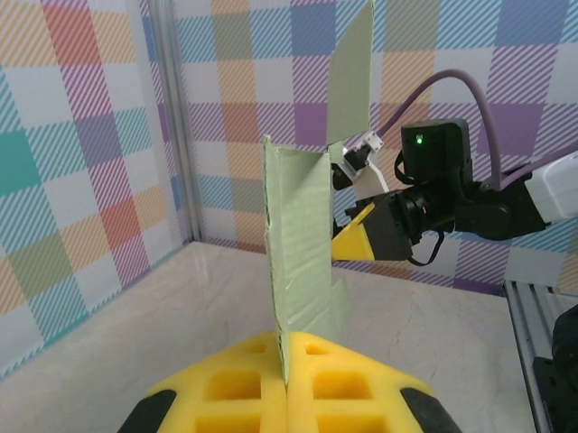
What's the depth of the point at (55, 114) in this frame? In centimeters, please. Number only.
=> 58.8
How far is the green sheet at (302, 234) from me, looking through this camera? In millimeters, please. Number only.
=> 112
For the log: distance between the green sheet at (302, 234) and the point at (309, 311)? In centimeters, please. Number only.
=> 2.6
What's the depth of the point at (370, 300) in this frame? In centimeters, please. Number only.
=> 66.3
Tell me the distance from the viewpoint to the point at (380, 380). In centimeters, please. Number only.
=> 6.6
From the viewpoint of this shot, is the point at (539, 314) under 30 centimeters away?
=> Nope
